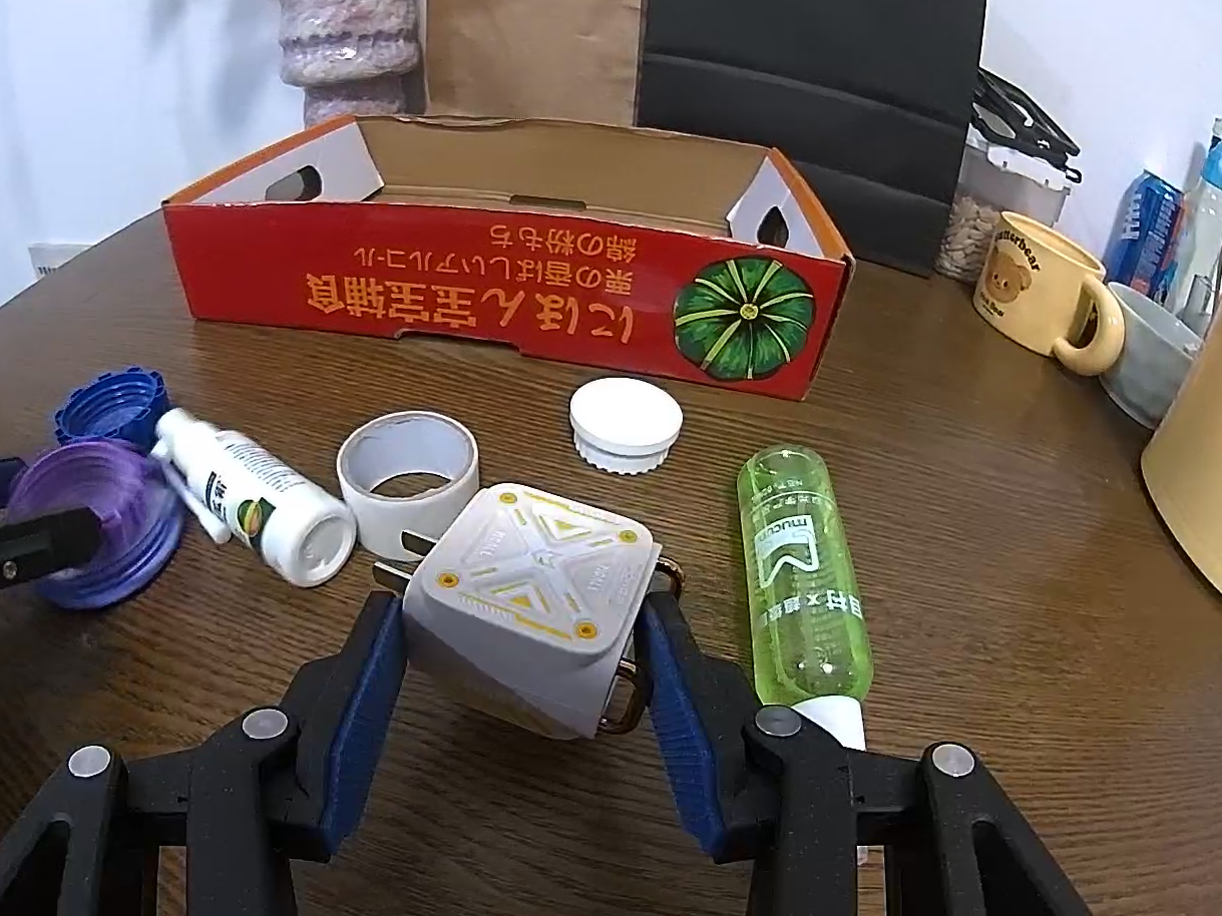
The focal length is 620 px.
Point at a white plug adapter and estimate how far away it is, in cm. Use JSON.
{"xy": [521, 606], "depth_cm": 10.8}
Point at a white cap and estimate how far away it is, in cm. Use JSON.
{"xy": [628, 421], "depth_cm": 21.6}
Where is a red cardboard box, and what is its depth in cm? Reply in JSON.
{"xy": [566, 241], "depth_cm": 23.0}
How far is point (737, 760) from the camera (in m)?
0.069
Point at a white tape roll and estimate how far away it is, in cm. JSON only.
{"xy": [399, 444], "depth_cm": 20.3}
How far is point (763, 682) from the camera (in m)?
0.134
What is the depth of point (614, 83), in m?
0.431
